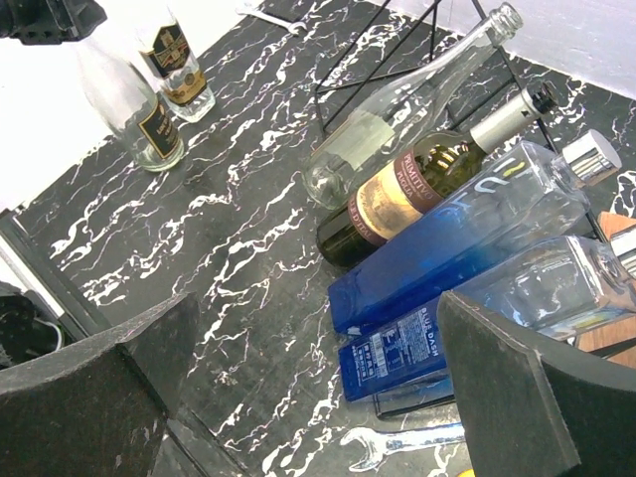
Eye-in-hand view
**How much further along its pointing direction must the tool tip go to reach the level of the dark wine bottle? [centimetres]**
24.1 cm.

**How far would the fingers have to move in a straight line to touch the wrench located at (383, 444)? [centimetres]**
37.0 cm.

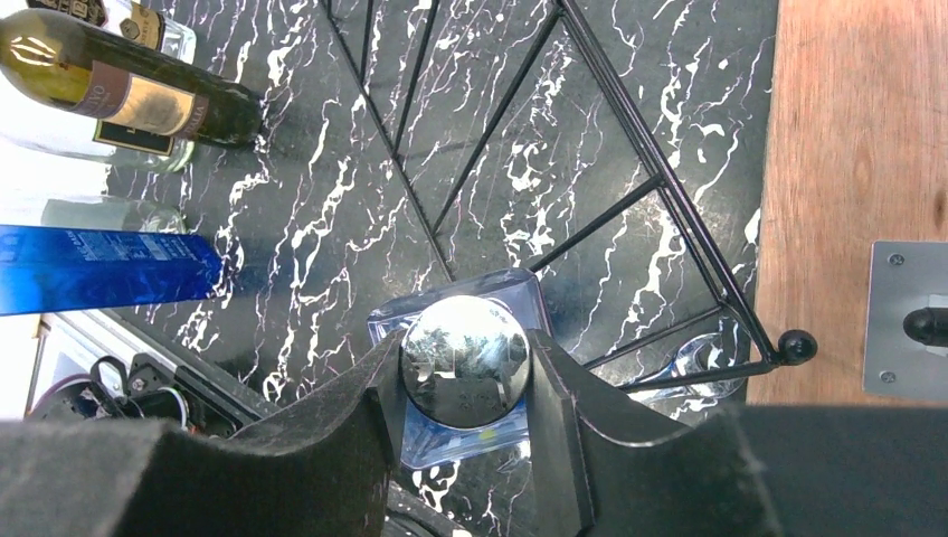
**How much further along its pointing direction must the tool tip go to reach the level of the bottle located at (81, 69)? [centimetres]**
28.3 cm.

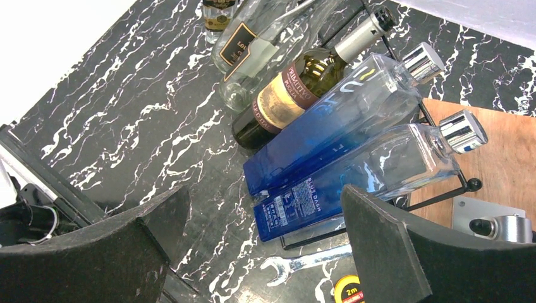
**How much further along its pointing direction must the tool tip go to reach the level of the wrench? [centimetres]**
6.1 cm.

